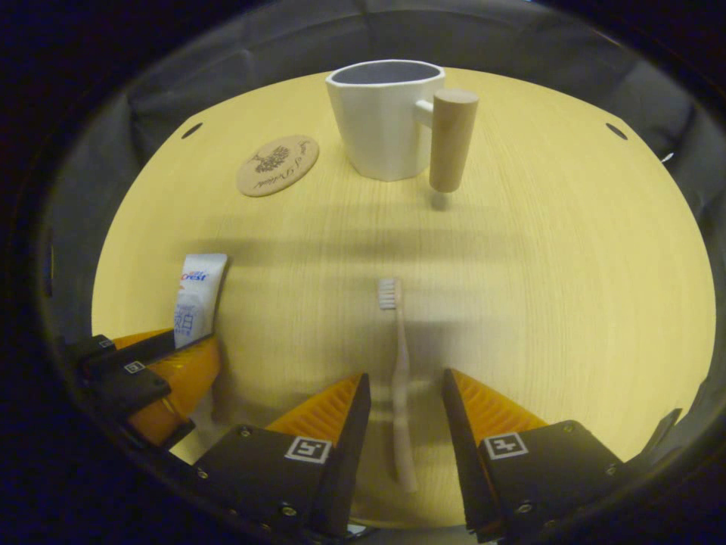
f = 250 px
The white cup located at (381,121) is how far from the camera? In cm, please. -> The white cup located at (381,121) sits about 13.2 cm away.
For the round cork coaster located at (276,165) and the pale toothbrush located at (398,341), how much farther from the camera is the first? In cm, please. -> My estimate is 8.1 cm.
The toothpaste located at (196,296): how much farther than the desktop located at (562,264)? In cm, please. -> 3.1 cm.
